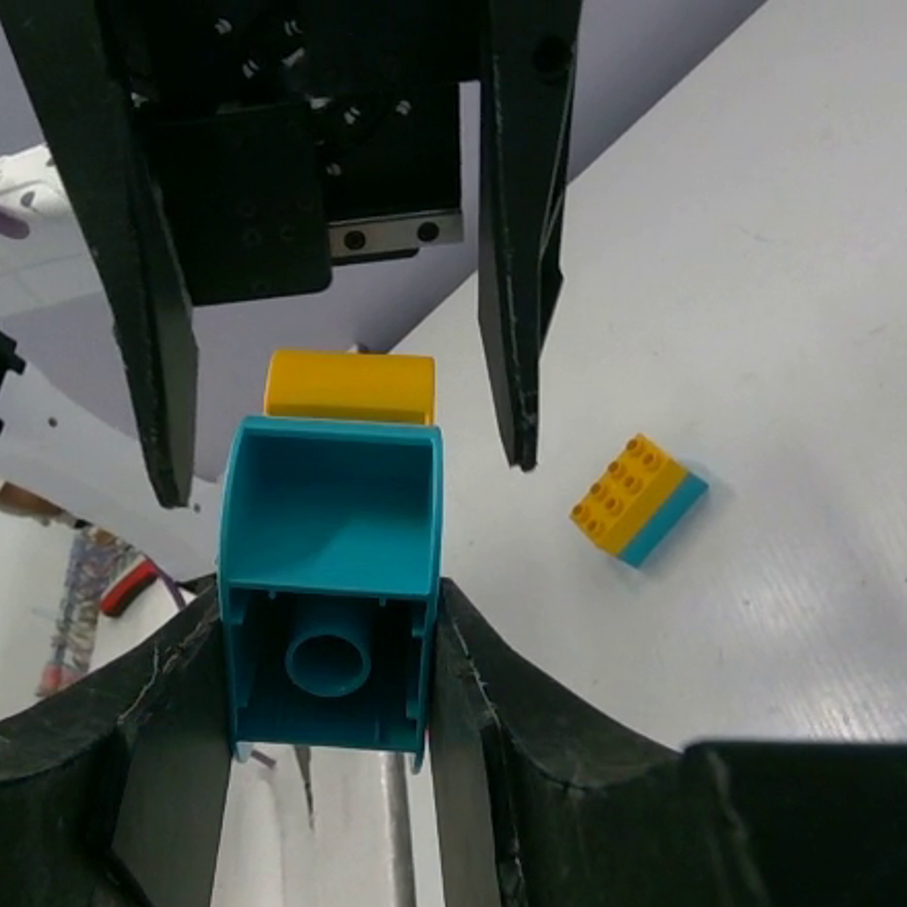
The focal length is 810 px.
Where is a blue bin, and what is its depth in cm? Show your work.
Location: (330, 545)
Endpoints: (318, 743), (337, 422)
Apparent size = √((337 - 318)² + (743 - 422)²) = 322 px
Physical size ≈ 5.5 cm
Distance = focal length · physical size / apparent size = 810 · 5.5 / 322 = 13.8 cm
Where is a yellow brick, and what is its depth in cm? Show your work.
Location: (312, 386)
Endpoints: (267, 381), (434, 391)
Apparent size = √((434 - 267)² + (391 - 381)²) = 167 px
Physical size ≈ 3.1 cm
Distance = focal length · physical size / apparent size = 810 · 3.1 / 167 = 15.0 cm
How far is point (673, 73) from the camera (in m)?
0.647
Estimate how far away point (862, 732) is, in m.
0.345
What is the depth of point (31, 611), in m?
2.539
